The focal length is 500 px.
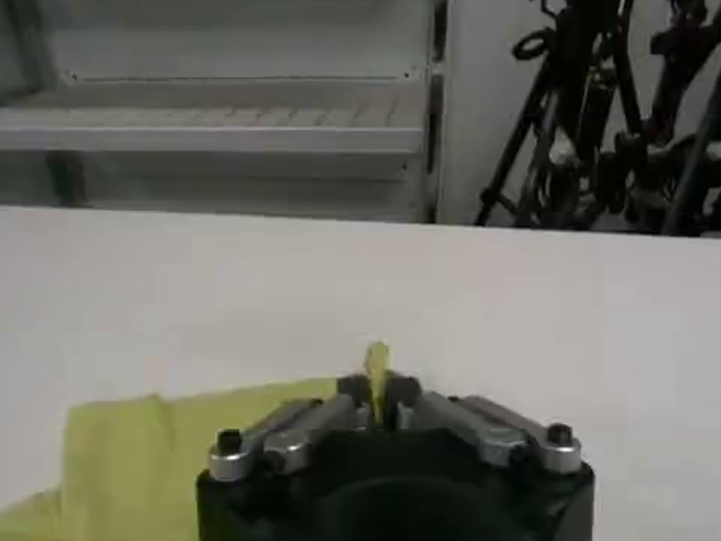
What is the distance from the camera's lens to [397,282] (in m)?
0.297

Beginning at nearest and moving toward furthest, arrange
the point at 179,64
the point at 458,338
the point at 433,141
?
the point at 458,338 → the point at 433,141 → the point at 179,64

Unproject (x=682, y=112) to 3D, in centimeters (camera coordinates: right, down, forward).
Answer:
(57.1, -27.9, 88.2)

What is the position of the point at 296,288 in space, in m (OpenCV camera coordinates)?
(-0.038, 0.011, 0.294)

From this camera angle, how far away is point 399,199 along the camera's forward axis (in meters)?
1.184

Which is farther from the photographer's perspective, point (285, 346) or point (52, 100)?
point (52, 100)

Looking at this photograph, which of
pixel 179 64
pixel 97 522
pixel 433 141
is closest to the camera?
pixel 97 522

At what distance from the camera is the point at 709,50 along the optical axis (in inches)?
31.13

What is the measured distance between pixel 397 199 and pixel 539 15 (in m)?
0.489

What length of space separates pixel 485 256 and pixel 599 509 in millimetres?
176

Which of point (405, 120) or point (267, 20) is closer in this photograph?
point (405, 120)

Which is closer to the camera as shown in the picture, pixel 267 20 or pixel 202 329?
pixel 202 329

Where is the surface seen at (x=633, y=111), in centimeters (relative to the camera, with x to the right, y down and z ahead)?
(47.5, -27.6, 86.6)

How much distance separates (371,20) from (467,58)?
0.246 m

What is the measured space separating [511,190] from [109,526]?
1.129m

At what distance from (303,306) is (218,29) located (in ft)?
3.378

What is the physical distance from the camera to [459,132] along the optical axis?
122.1cm

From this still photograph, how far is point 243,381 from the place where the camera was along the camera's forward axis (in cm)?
22.9

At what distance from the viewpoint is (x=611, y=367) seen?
8.92 inches

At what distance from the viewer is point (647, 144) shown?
0.856 m

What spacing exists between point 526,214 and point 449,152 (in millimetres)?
422

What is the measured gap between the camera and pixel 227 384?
228 mm

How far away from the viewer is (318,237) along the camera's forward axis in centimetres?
34.9
